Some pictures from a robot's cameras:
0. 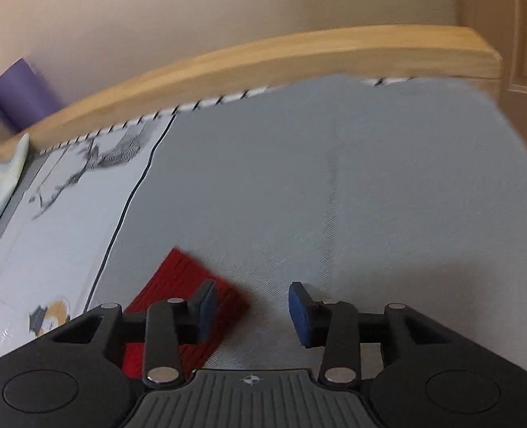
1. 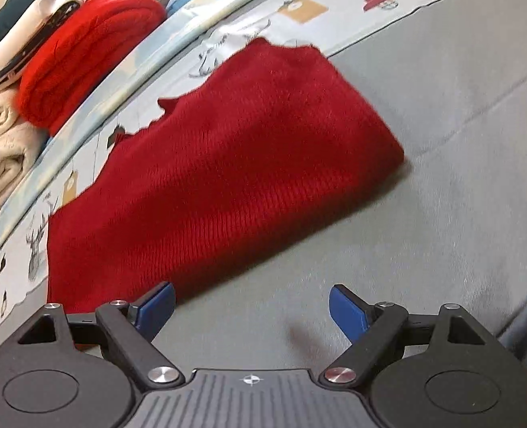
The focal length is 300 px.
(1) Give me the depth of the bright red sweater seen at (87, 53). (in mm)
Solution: 685
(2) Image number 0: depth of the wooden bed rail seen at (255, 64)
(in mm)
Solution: 306
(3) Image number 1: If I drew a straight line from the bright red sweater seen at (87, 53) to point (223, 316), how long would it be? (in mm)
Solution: 865
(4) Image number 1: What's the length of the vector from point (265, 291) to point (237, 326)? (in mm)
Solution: 41
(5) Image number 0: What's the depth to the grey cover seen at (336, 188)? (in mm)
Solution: 201
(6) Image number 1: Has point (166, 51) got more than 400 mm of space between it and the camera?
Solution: Yep
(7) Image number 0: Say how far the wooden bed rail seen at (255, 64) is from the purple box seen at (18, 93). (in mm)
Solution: 937
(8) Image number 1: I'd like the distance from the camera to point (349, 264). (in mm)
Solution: 227
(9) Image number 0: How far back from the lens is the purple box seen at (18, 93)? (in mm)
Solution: 698
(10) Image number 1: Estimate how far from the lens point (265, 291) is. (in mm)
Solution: 250
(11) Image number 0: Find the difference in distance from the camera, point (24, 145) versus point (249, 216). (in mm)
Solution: 263
